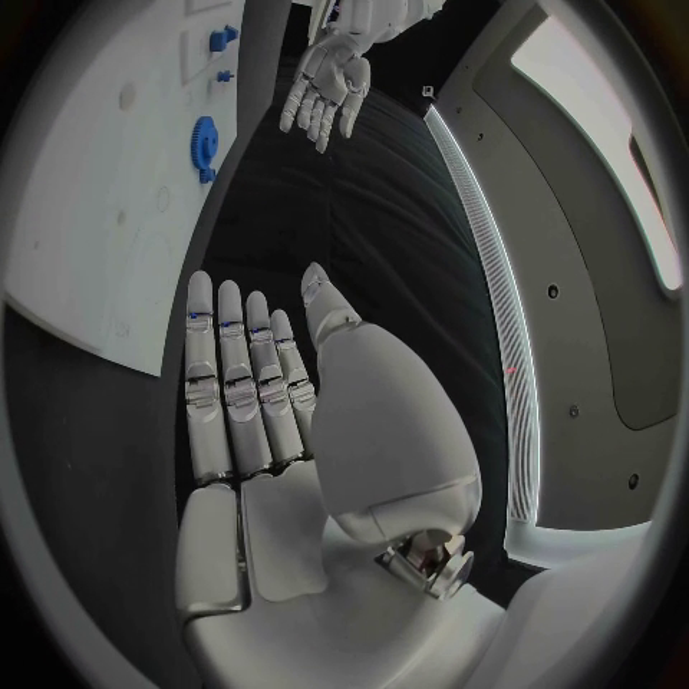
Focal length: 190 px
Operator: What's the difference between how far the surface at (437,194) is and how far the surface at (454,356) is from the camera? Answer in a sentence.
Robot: The depth gap between the surface at (454,356) and the farther surface at (437,194) is 388 millimeters.
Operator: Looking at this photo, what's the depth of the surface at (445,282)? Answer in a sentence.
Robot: The estimated depth of the surface at (445,282) from the camera is 1073 millimeters.
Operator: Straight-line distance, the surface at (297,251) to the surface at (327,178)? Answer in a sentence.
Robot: From the surface at (297,251) to the surface at (327,178) it is 497 millimeters.
